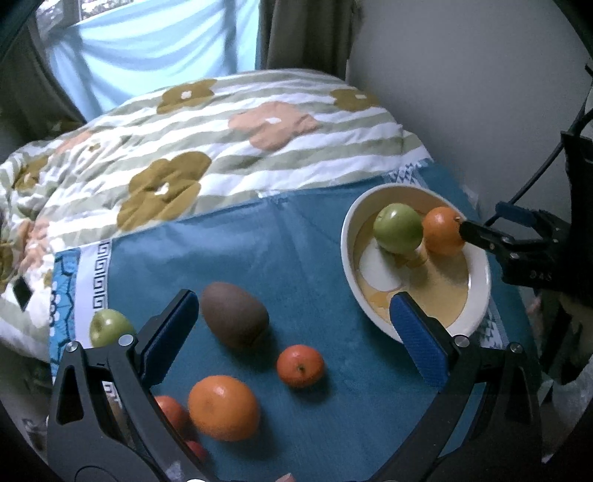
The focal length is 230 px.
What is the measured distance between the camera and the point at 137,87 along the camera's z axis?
2.965 ft

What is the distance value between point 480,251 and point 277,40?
50.91 inches

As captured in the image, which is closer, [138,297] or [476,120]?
[138,297]

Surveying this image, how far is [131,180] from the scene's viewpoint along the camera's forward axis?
52.7 cm

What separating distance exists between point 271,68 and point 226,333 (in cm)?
134.8

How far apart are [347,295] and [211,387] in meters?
0.150

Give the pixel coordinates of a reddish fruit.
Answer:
(168,410)

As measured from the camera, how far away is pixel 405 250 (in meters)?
0.217

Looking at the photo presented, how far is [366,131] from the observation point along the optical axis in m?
0.681

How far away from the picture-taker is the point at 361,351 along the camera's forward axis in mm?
182

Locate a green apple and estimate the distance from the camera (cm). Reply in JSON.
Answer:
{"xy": [398, 227], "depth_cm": 21.0}

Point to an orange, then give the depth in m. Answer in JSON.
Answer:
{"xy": [441, 231], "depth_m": 0.210}

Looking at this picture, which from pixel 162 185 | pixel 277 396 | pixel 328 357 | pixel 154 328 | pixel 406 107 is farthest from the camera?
pixel 406 107

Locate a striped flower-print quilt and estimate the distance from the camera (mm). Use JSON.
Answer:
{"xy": [222, 140], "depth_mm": 614}

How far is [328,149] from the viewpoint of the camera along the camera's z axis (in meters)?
0.632

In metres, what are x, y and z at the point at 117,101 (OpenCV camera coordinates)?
(-1.073, -0.755, 0.901)

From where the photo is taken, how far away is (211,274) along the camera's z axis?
21.8 cm

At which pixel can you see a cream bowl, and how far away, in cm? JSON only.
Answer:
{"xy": [481, 282], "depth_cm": 19.9}

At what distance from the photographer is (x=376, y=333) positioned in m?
0.192

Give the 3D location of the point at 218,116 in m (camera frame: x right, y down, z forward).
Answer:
(-0.262, -0.381, 0.690)

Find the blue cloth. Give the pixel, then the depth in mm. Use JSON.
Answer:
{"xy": [259, 252], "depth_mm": 235}

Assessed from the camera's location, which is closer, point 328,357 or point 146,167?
point 328,357

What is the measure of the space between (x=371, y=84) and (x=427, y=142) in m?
0.464
